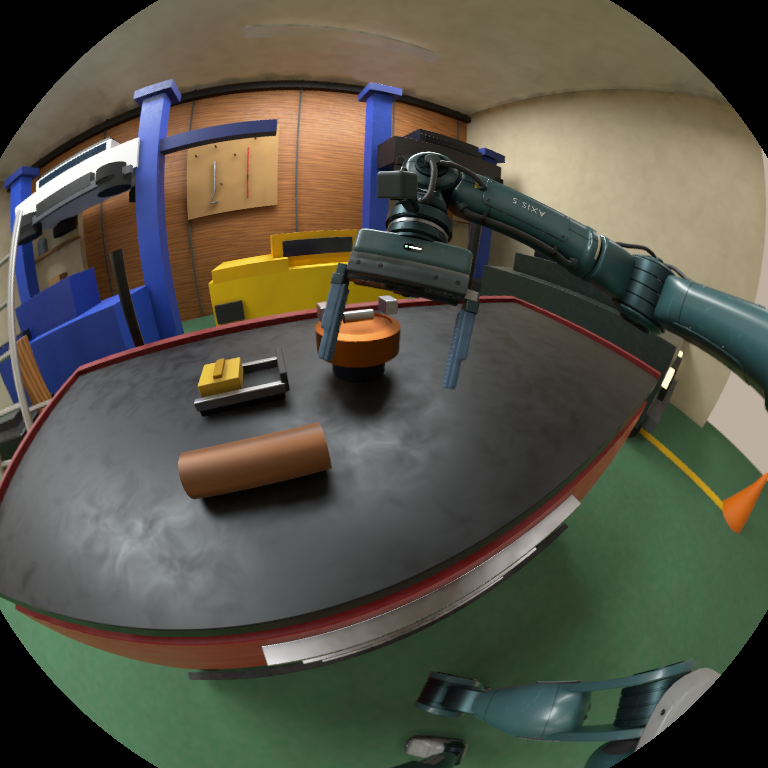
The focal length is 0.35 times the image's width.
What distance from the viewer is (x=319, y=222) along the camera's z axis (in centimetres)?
366.6

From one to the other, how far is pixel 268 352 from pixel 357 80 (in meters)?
5.076

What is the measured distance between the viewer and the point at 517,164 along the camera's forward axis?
2973 millimetres

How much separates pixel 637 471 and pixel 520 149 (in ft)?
15.483

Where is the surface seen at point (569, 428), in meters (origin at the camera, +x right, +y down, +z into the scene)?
(0.309, 0.074, 0.370)

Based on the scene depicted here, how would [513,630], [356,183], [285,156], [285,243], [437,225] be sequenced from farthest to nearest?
[356,183] > [285,156] > [285,243] > [513,630] > [437,225]

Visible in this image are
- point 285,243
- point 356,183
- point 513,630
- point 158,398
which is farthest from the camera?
point 356,183

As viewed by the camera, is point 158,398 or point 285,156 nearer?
point 158,398

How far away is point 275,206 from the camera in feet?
10.626

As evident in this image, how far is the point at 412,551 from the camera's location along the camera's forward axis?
22.1 centimetres

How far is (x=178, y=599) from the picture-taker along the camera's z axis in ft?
0.459

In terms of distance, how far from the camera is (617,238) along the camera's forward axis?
6.893 feet

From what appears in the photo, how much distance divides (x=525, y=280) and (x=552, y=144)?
2885 millimetres

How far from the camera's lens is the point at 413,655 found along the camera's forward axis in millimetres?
590

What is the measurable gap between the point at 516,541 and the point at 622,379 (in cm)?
54.3

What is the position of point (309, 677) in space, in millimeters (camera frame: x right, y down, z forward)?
(-254, 999, 490)

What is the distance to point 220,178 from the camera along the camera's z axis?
2.557 meters

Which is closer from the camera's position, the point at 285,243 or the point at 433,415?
the point at 433,415

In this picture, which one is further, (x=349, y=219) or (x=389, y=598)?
(x=349, y=219)

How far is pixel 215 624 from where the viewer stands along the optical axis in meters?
0.133

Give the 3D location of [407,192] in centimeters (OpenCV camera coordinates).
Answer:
(1.7, -13.8, 15.9)

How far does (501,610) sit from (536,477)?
0.909 metres

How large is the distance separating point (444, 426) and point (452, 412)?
0.124 ft
